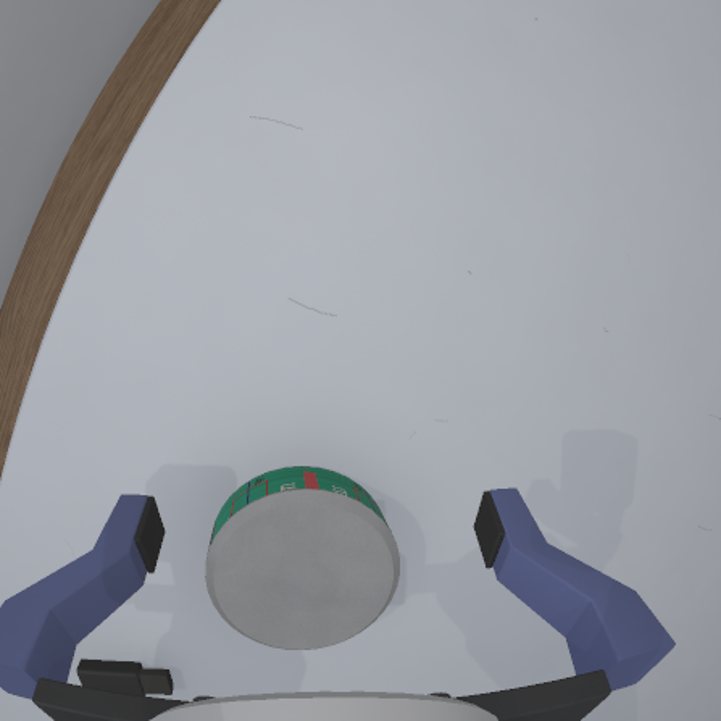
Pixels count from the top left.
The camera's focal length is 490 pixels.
(1) Must the end effector translate rightward to align with the plug?
Solution: Nope.
(2) Does reaching point (494, 658) mean moving the hand left or right?
Solution: Right.
(3) The plug: still ahead of the fingertips after they advance 30 millimetres in the direction they face?
Solution: Nope.
(4) Compute the depth of the can in camera coordinates. No need to be exact. Spell it out.
Solution: One hundred ninety-two millimetres.
(5) Does reaching point (112, 631) mean moving the hand left or right?
Solution: Left.
